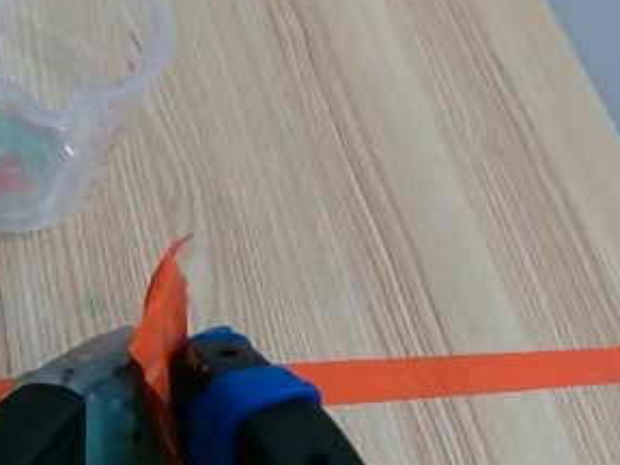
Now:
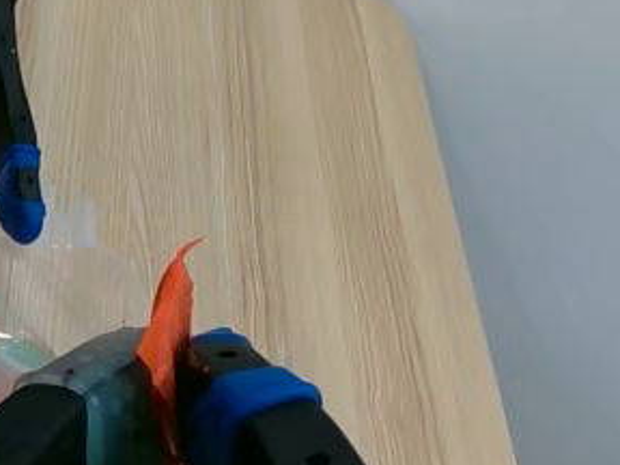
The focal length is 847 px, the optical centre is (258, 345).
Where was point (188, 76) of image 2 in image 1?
out of view
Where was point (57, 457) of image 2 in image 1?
on the gripper
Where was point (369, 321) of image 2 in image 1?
[433, 43]
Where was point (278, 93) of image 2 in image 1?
out of view
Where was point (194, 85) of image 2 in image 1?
out of view
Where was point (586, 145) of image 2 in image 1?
out of view
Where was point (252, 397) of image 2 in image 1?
on the gripper
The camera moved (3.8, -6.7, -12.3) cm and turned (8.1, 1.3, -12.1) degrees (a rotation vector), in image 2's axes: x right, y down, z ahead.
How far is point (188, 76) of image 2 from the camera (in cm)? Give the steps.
In image 1: out of view, so can't triangulate
Depth by eye ≈ 68.8 cm
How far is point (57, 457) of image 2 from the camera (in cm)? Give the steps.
In image 1: it moves with the camera, so can't triangulate
Depth by eye ≈ 9.3 cm
